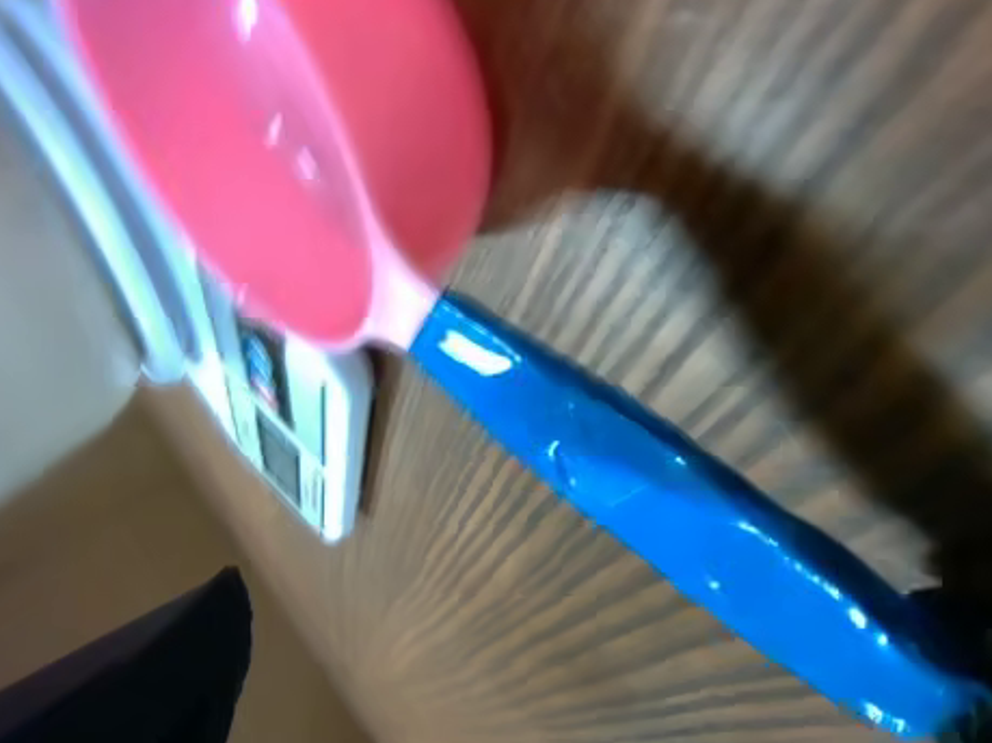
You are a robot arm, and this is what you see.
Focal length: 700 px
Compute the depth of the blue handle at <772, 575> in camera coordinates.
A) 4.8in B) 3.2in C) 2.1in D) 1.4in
B
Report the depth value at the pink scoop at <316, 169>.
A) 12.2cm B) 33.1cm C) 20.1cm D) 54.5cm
A
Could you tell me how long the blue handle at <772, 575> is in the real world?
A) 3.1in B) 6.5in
A
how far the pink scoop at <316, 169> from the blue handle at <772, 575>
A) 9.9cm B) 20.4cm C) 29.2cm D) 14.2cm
A
